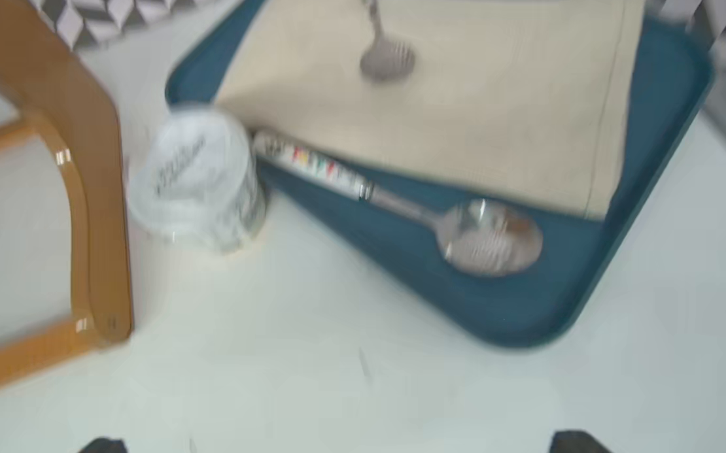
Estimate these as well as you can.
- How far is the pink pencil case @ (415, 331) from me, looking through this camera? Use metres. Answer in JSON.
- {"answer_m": null}
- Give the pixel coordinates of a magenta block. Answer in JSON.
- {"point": null}
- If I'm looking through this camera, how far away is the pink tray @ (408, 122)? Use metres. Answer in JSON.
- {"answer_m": null}
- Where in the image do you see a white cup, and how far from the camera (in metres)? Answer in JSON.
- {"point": [191, 184], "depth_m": 0.216}
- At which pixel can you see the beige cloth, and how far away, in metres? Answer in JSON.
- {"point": [464, 96], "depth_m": 0.277}
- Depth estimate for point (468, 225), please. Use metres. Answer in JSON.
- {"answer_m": 0.247}
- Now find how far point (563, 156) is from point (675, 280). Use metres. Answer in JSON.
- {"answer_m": 0.076}
